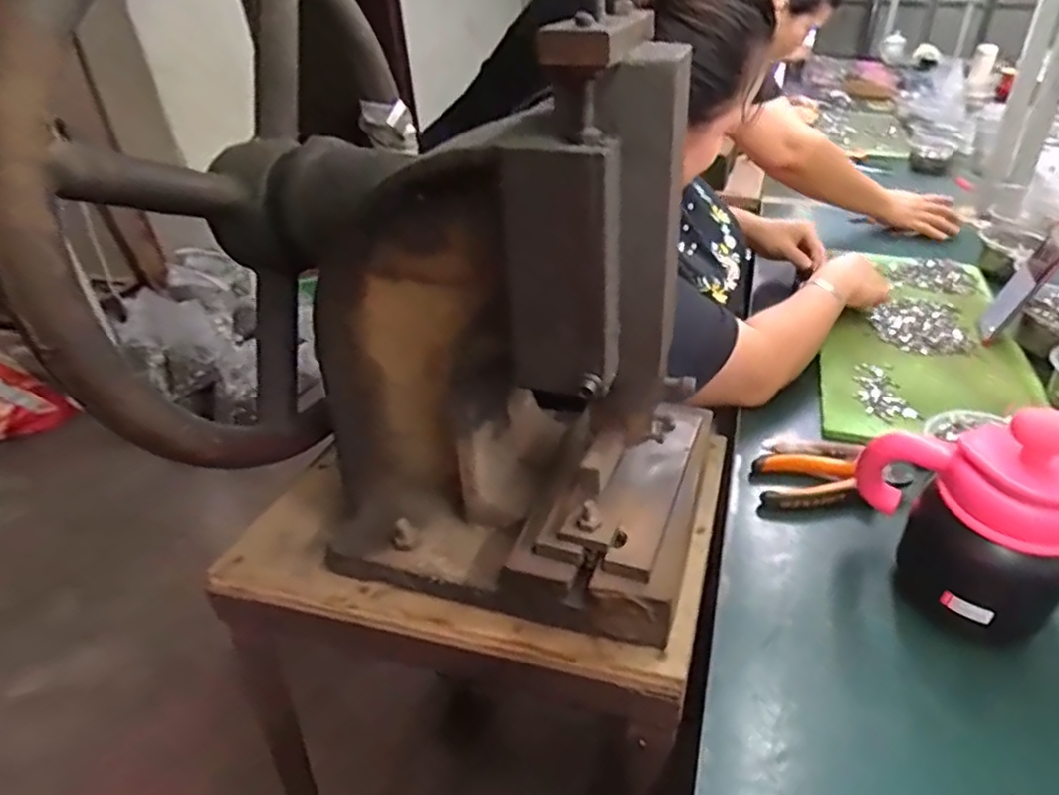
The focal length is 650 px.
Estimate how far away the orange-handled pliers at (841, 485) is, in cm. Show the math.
Opposite edges: (752, 476), (912, 476)
True size across the view ≈ 15.6 cm
Size in pixels = 912 - 752 = 160 px
Distance = focal length × true size / size in pixels = 650 × 15.6 / 160 = 63.4 cm
